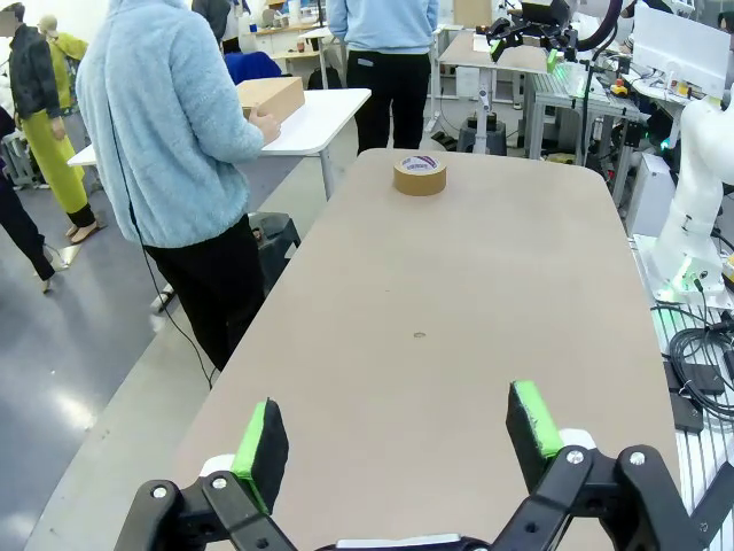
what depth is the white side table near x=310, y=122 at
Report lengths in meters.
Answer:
About 1.24 meters.
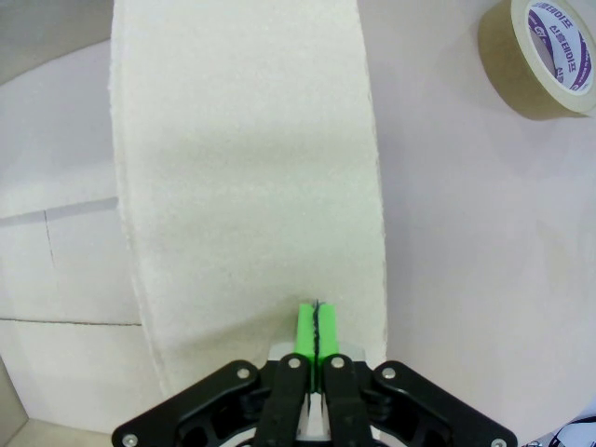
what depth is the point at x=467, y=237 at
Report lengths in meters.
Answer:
About 0.23 meters.
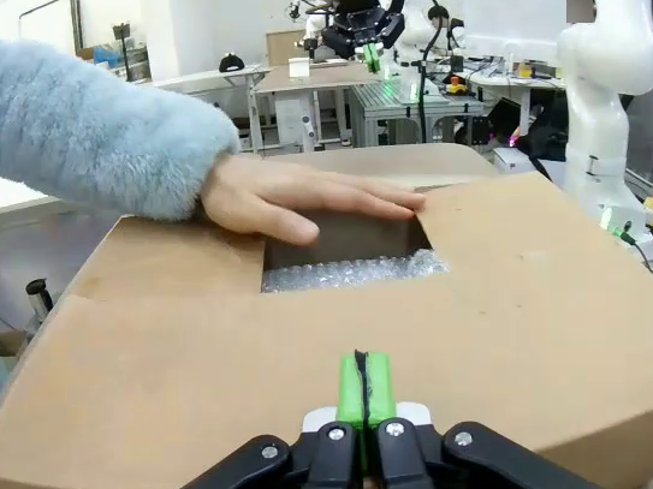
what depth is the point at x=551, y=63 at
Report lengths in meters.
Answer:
About 1.95 meters.
